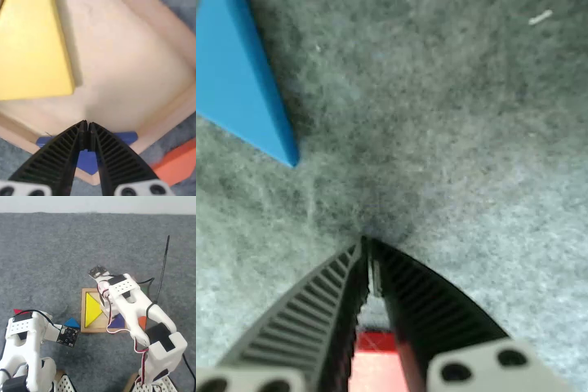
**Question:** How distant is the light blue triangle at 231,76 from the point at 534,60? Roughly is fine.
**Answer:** Straight line: 0.07m.

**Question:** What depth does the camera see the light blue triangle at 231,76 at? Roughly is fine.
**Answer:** The depth is 0.09m.

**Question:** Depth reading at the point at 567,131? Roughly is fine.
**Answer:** 0.09m.

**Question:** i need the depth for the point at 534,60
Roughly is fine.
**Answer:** 0.09m, roughly.

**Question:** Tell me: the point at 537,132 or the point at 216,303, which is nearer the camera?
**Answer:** It's the point at 537,132.

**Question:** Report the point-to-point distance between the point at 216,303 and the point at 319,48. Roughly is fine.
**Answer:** Approximately 0.10m.

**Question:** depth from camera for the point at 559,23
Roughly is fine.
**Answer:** Approximately 0.08m.

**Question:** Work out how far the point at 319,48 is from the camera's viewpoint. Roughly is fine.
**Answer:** Its depth is about 0.09m.

